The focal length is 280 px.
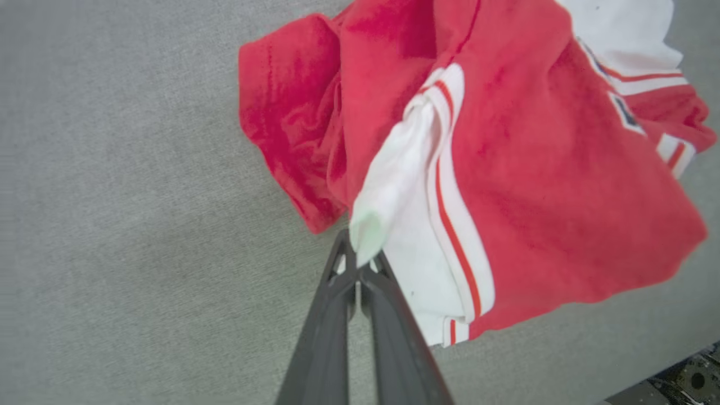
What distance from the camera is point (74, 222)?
7.71 inches

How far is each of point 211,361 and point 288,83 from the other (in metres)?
0.191

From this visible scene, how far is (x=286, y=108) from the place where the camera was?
0.171m

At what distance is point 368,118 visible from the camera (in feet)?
0.426

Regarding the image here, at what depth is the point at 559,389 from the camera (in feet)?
0.626

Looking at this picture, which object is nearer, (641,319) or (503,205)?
(503,205)

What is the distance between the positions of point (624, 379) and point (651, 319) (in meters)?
0.049

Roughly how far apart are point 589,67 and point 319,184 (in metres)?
0.176

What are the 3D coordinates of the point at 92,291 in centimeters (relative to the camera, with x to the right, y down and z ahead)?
(-18.8, 6.8, 18.7)

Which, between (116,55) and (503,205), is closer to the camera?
(503,205)

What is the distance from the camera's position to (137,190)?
0.197 m

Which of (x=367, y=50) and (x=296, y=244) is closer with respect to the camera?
(x=367, y=50)

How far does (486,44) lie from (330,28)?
89 mm

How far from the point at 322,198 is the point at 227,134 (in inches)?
3.60

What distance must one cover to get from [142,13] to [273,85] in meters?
0.138

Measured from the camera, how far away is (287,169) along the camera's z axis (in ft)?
0.565

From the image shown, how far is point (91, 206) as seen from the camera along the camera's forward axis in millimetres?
197

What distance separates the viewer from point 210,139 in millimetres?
201

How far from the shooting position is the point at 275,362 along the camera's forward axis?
184mm

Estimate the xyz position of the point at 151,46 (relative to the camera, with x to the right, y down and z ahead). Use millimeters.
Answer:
(-156, -112, 200)

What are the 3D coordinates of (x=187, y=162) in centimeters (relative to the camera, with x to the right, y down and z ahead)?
(-12.5, -2.4, 19.9)
